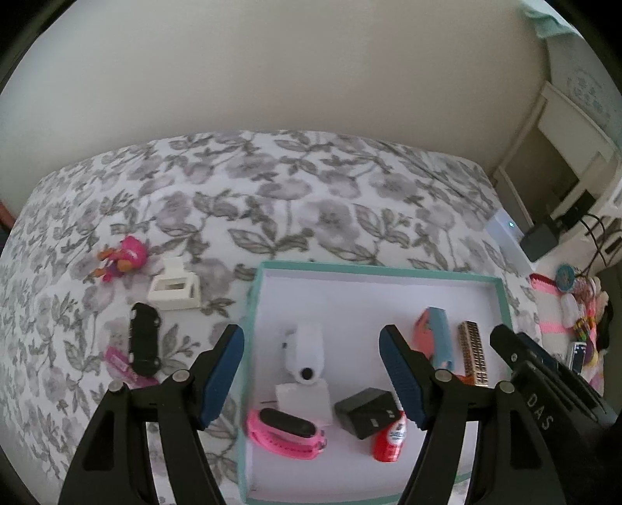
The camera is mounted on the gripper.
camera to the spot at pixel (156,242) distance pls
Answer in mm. Close to 258 mm.
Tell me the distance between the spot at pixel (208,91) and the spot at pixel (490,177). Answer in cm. Close to 66.7 cm.
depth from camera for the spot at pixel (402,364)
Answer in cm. It's 8.3 cm away.
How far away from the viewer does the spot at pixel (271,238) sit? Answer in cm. Maybe 26.8 cm.
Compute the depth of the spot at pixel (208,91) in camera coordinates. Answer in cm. Roughly 32.1 cm from the viewpoint.
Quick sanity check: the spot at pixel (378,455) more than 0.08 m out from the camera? yep
